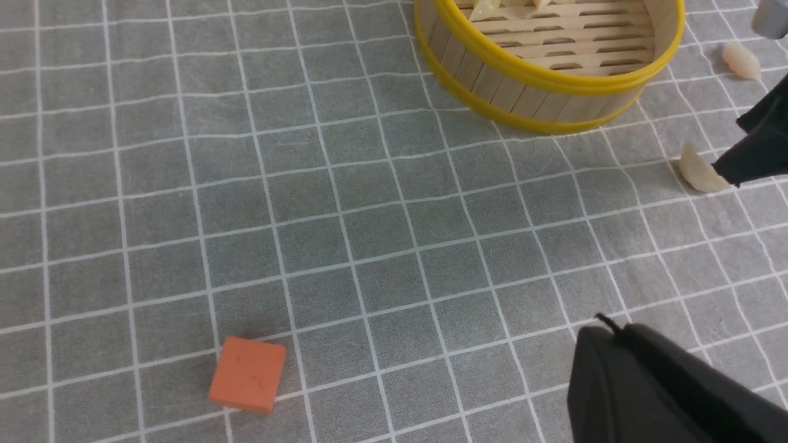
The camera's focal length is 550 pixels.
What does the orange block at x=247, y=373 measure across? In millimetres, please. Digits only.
37
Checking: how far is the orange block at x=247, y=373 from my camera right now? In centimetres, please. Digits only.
31.7
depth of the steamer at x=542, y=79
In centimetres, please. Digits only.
41.1
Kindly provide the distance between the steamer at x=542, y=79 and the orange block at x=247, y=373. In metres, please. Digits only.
0.287
